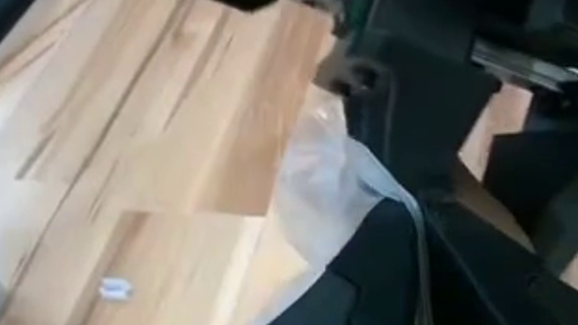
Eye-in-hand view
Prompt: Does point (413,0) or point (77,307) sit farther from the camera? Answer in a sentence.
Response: Of point (413,0) and point (77,307), the more distant from the viewpoint is point (77,307).

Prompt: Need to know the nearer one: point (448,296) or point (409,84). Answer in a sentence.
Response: For point (448,296) versus point (409,84), closer to the camera is point (448,296).

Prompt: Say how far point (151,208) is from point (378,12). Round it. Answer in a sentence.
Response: The distance from point (151,208) to point (378,12) is 26 cm.

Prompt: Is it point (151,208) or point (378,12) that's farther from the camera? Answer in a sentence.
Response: Of point (151,208) and point (378,12), the one farther from the camera is point (151,208).

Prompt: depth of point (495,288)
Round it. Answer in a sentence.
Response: Point (495,288) appears at a camera distance of 7 cm.

